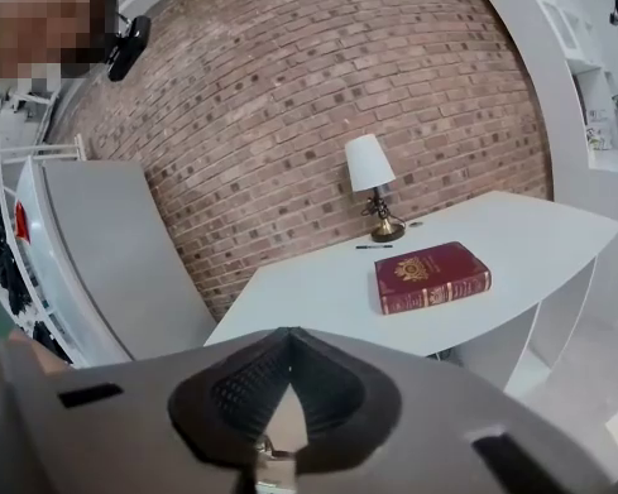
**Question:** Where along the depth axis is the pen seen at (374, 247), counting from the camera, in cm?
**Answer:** Maybe 67.8 centimetres.

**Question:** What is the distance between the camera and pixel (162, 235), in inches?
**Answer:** Depth: 30.5 inches.

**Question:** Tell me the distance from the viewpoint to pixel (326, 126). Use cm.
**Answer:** 68.5 centimetres or so.

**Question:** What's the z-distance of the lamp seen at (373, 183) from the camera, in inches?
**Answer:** 23.1 inches, roughly.

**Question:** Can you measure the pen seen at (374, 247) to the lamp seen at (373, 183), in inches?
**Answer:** Looks like 8.8 inches.

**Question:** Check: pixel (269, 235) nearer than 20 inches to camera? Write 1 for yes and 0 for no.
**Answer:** 0

